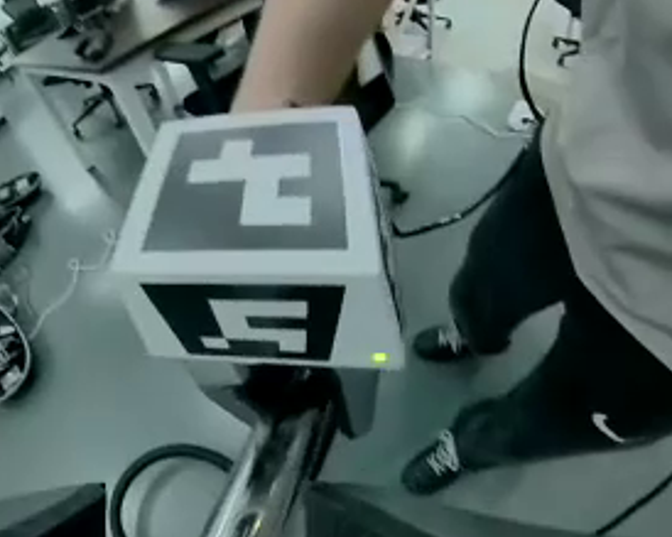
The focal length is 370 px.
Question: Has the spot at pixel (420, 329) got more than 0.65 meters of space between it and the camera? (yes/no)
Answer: yes

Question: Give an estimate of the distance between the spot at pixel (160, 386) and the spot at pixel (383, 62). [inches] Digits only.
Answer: 45.2

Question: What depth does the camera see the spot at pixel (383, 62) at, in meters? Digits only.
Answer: 0.987

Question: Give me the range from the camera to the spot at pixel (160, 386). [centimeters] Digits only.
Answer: 103.5

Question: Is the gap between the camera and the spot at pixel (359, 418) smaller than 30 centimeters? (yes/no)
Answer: yes

